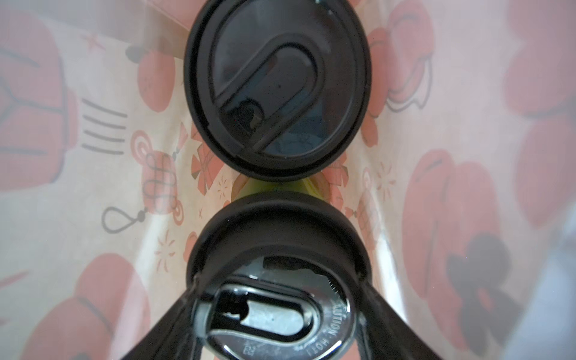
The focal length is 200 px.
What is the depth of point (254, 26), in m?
0.075
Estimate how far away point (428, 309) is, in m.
0.100
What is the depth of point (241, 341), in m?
0.077
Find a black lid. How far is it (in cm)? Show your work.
Position in the image: (277, 61)
Edges: (185, 90), (369, 90)
Span in the image = 369 - 185 = 184 px
Real span: about 7.6 cm
Distance = focal length * real span / span in the image = 200 * 7.6 / 184 = 8.3 cm
